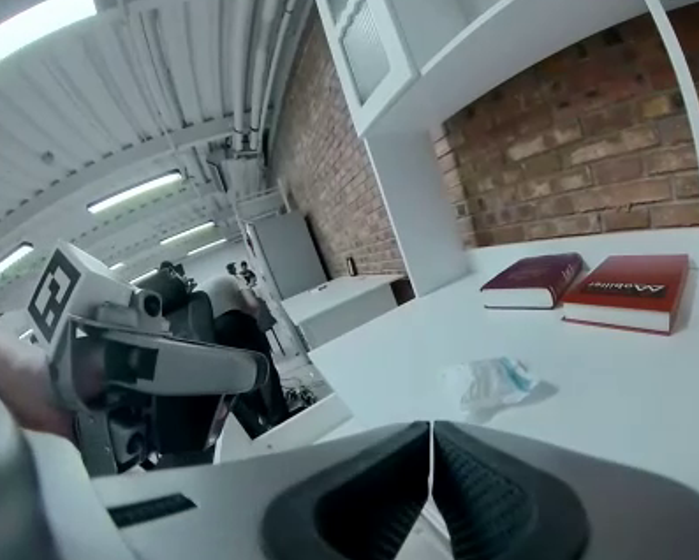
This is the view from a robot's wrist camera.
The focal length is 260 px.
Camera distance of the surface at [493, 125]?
about 64 centimeters
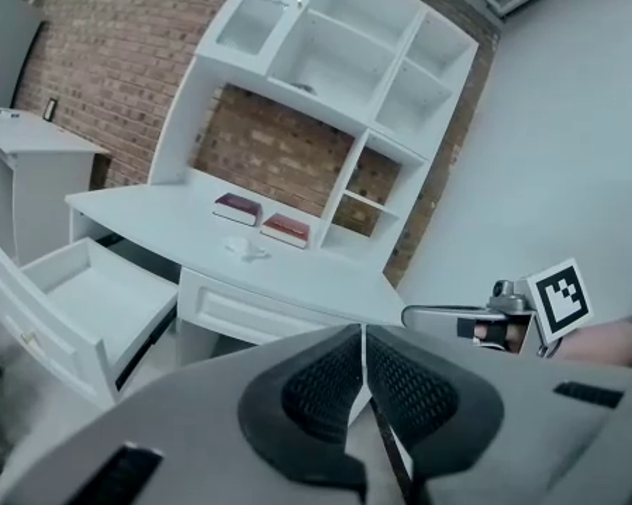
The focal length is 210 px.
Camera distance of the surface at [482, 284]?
about 70 centimeters
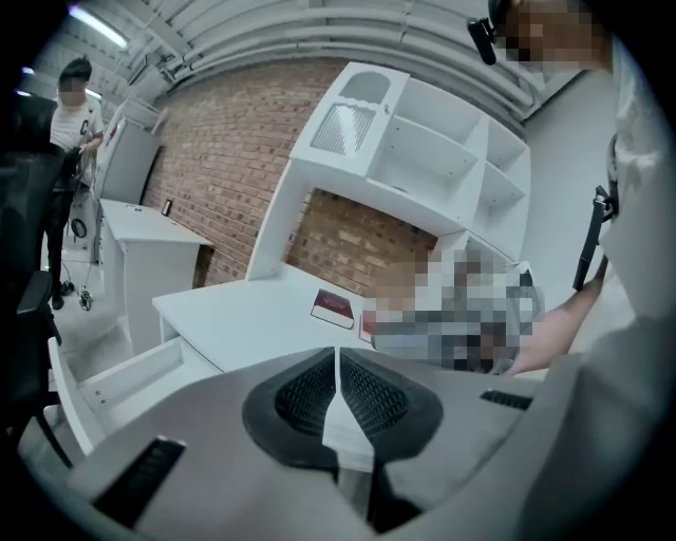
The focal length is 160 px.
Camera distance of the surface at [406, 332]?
about 14 centimeters
